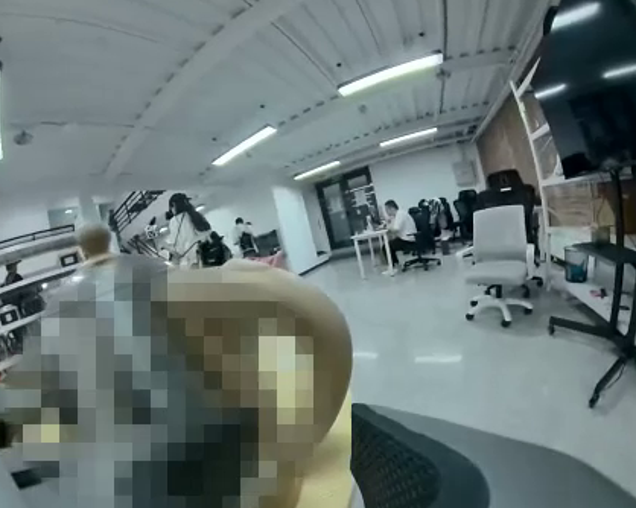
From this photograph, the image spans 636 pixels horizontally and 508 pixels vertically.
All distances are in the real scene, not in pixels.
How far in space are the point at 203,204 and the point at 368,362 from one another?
18.306 ft

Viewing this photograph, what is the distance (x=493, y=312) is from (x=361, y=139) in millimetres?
4575

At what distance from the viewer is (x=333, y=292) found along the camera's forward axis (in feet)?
11.190

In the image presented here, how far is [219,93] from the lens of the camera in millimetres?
2419

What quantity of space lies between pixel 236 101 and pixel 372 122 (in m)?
2.762

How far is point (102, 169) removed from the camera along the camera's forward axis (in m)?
2.729

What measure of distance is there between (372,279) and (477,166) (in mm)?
4246

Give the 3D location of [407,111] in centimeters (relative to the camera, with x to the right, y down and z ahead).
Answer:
(172.0, -277.5, 409.7)

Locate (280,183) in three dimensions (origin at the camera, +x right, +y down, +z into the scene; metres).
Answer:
(-0.862, -1.688, 5.381)

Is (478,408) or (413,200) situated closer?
(478,408)

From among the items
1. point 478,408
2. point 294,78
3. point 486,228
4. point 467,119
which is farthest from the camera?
point 467,119

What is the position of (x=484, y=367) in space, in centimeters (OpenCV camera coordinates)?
(98.4, 61.7, 108.0)

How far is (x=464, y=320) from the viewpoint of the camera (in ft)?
5.500

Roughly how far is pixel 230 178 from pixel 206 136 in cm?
203.8

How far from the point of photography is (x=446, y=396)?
96.6 centimetres

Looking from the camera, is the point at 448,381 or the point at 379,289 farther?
the point at 379,289

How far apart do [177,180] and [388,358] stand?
15.798 feet

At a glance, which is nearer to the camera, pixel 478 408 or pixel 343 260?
pixel 478 408

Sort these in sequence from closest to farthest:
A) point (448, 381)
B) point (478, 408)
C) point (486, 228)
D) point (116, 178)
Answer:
point (478, 408) < point (448, 381) < point (486, 228) < point (116, 178)

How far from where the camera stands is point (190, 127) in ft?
9.379

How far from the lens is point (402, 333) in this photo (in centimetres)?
174.8

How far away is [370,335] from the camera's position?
6.056 ft

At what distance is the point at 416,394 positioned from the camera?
1040 millimetres
